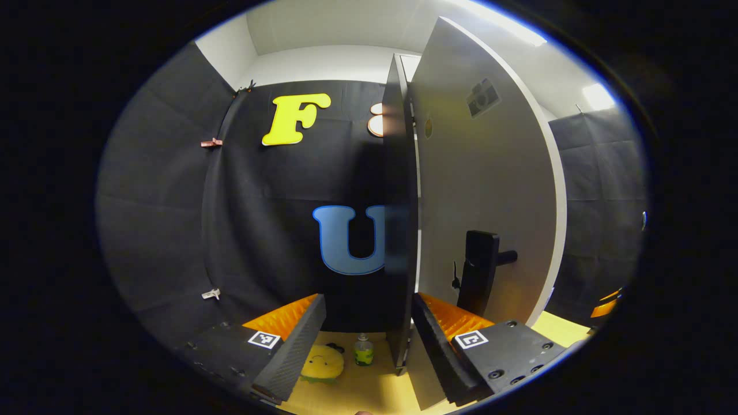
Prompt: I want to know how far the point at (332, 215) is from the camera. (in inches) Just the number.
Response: 26.0

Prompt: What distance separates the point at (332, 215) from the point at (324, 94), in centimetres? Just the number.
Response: 62.2

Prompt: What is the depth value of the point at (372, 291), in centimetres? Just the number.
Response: 67.5

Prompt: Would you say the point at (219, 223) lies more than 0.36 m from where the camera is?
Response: yes

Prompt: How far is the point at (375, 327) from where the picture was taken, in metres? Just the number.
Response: 0.671

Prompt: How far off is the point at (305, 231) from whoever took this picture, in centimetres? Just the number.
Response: 63.2

